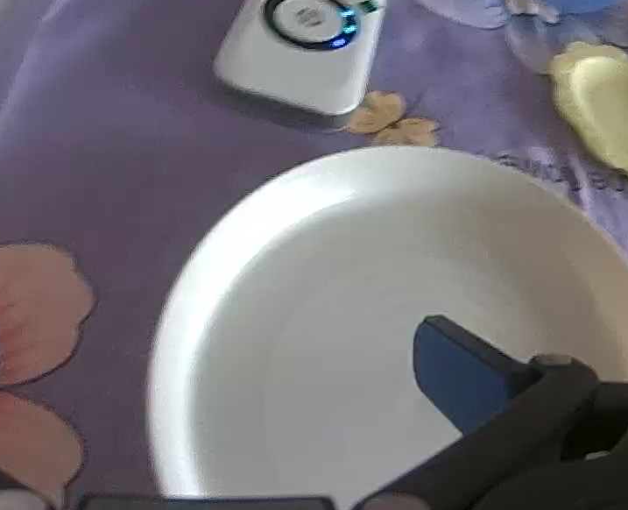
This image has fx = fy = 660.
How far is the spot at pixel (321, 264) from where the picture was taken, in cm? Tell me briefly.

I'd estimate 22.4 centimetres.

Say the depth of the spot at pixel (466, 315). [cm] Tell me briefly.

22.6 centimetres from the camera.

Am I right that the spot at pixel (384, 142) is closer to the camera than the spot at pixel (192, 380), or not? Return a boolean.

False

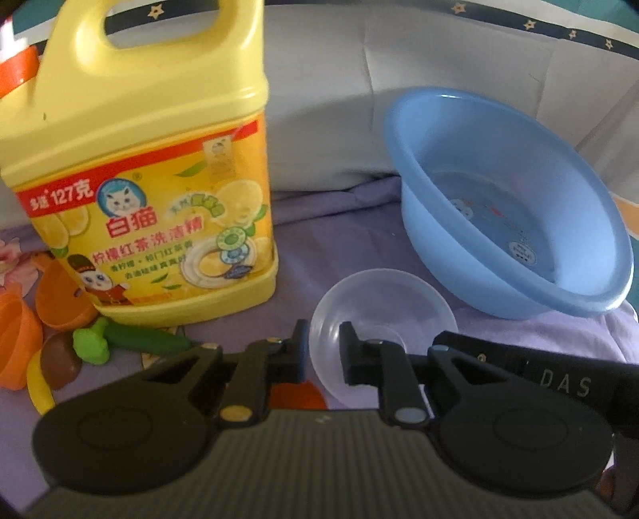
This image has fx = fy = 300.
How far is the spot at pixel (243, 12) from where the picture was taken, in cm? Tell me briefly.

I'd estimate 8.3 centimetres.

Say the depth of the spot at pixel (367, 16). [cm] Tell me briefly.

20.0 centimetres from the camera.

Am I right that the spot at pixel (378, 120) is closer to the camera than the spot at pixel (372, 378), or not? Return a boolean.

False

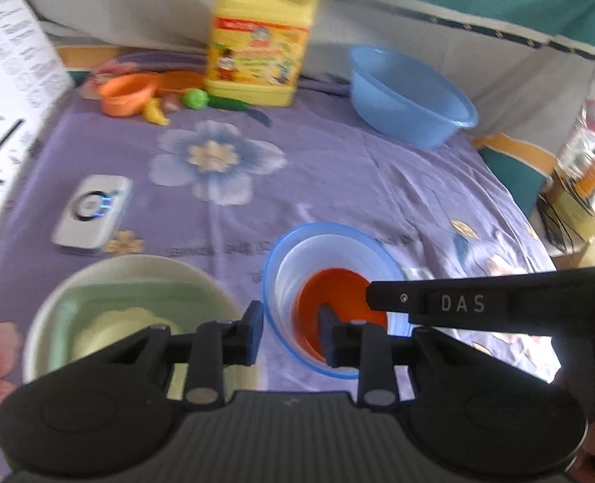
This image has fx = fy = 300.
How far is the spot at pixel (202, 126) from where the picture was taken, in cm? Tell me briefly.

I'd estimate 39.7 centimetres.

Say the depth of the spot at pixel (91, 329). [cm] Tell me briefly.

18.8 centimetres from the camera.

Am I right that the spot at pixel (31, 249) is closer to the camera than the spot at pixel (128, 351), or not? Return a boolean.

False

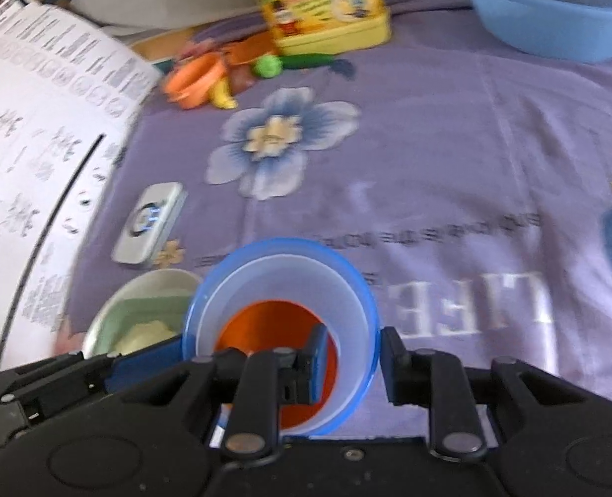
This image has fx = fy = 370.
How far is the spot at pixel (245, 301) from where the picture was taken, in cm? Tell me briefly.

I'd estimate 17.7 centimetres.

Say the depth of the spot at pixel (269, 327). [cm] Tell me briefly.

17.0 centimetres from the camera.

Am I right that the spot at pixel (317, 292) is closer to the camera than the spot at pixel (566, 181), or not? Return a boolean.

True

